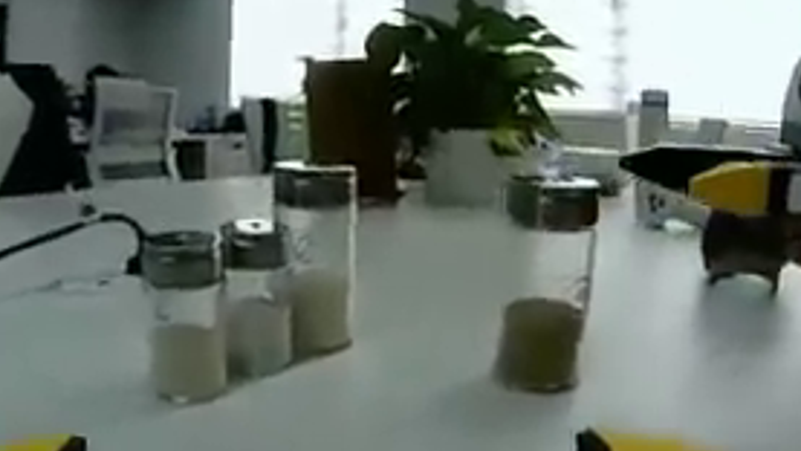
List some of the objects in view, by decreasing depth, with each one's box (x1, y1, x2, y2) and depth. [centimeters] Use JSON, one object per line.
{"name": "glass jar", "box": [272, 162, 356, 358], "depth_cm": 38.3}
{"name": "glass jar", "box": [223, 220, 292, 382], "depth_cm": 35.1}
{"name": "glass jar", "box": [494, 176, 599, 393], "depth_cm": 31.8}
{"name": "glass jar", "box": [142, 231, 228, 405], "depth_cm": 30.8}

